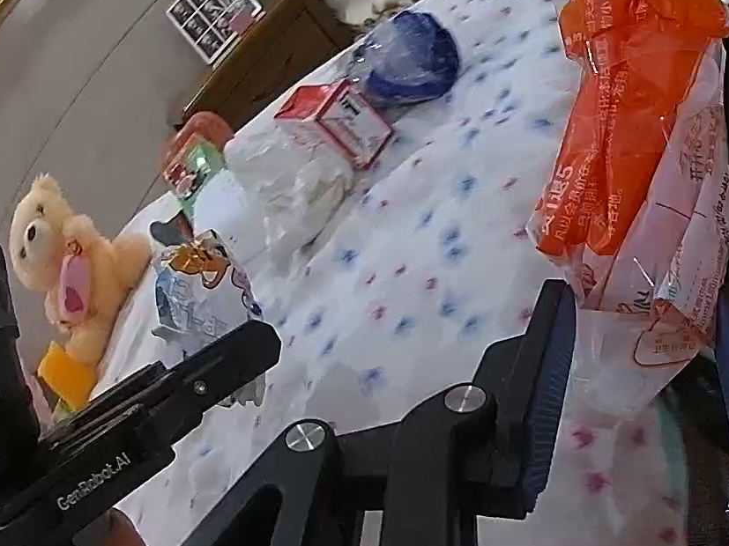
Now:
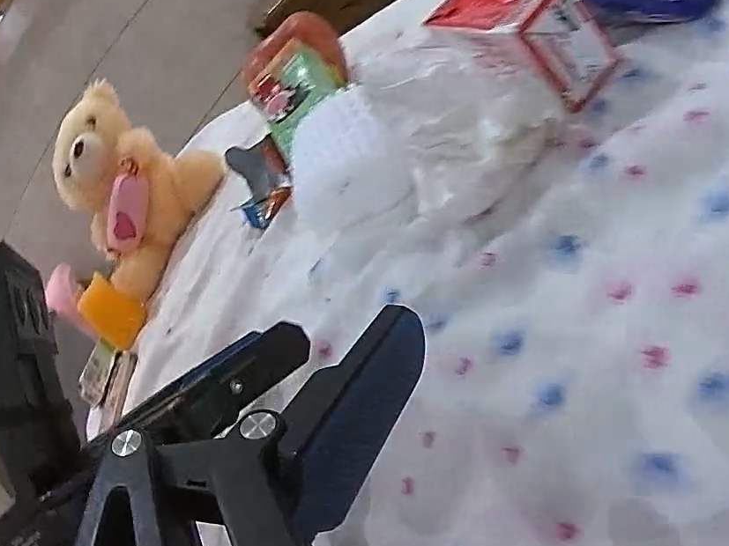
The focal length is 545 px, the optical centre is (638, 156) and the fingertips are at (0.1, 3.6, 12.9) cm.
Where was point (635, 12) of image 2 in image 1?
[399, 97]
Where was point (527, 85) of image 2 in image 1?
[325, 154]
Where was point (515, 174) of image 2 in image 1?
[326, 215]
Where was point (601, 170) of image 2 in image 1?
[367, 205]
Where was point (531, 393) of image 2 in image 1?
[320, 347]
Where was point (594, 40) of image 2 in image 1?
[373, 120]
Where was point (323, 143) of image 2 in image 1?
[211, 208]
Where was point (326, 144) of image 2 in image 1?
[213, 209]
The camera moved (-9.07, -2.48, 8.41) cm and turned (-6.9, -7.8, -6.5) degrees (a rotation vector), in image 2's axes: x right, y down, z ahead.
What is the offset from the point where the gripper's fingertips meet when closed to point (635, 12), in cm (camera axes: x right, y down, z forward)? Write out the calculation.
In image 1: (399, 97)
Lens distortion: too large to triangulate
Depth ≈ 22.0 cm
Right of the camera ≈ -0.1 cm
Down from the camera ≈ -6.0 cm
Offset = (right, down, depth) − fingertips = (-0.1, -6.0, 22.0) − (0.1, 3.6, 12.9) = (-0.2, -9.6, 9.1) cm
Would closing now pinch that exact spot? no
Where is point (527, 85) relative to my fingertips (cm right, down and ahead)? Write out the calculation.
In image 1: (325, 154)
Lens distortion: too large to triangulate
Depth ≈ 19.5 cm
Right of the camera = (x − centre x) × depth / focal length = (527 − 638) × 19.5 / 545 = -4.0 cm
Down from the camera = (y − centre y) × depth / focal length = (85 − 156) × 19.5 / 545 = -2.5 cm
Offset = (right, down, depth) − fingertips = (-4.0, -2.5, 19.5) − (0.1, 3.6, 12.9) = (-4.1, -6.1, 6.6) cm
Would closing now pinch that exact spot? no
